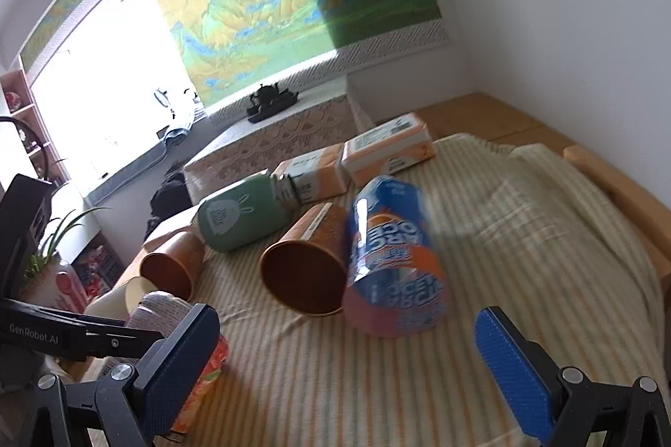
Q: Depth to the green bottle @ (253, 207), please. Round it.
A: 14in
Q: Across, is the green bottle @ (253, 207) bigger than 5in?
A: no
